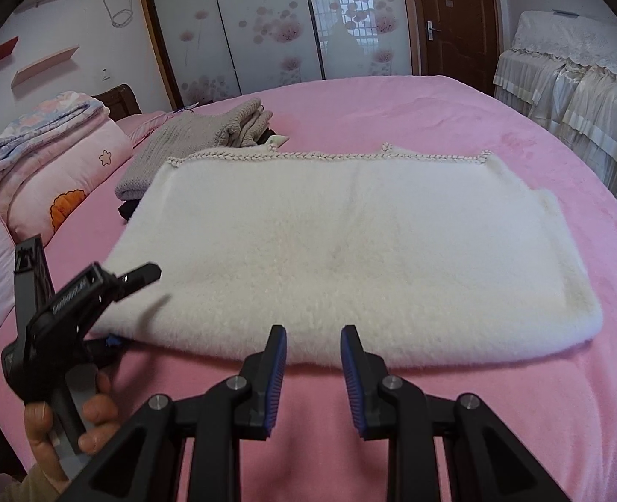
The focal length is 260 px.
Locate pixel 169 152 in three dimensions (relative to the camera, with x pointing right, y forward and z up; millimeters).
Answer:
(-269, 434, 194)

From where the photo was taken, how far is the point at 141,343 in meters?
0.218

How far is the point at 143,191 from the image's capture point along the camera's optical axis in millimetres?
393

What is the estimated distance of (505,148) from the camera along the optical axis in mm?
375

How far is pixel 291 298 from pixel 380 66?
2.103 m

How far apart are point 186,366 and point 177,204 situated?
23.5 centimetres

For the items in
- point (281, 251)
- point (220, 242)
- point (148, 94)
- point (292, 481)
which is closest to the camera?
point (292, 481)

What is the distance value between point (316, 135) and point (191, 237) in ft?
1.199

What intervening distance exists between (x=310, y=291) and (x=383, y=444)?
12.3 centimetres

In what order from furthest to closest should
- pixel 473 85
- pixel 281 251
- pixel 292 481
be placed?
pixel 473 85 → pixel 281 251 → pixel 292 481

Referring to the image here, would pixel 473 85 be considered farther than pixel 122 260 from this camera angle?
Yes

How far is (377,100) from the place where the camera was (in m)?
0.723

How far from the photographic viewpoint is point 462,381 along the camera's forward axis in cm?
14.8

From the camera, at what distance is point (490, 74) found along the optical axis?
1.760m

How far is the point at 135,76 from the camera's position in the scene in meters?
1.421

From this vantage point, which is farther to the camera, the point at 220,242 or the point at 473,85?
the point at 473,85

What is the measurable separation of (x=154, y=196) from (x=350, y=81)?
3.770 ft

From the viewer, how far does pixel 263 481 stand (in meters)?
0.121

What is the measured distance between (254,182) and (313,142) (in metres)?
0.227

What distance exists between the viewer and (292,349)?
174 millimetres

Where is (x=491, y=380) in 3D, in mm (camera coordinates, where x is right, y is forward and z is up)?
(135, 141, -93)

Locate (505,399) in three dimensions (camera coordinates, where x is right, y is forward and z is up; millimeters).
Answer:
(141, 124, -104)
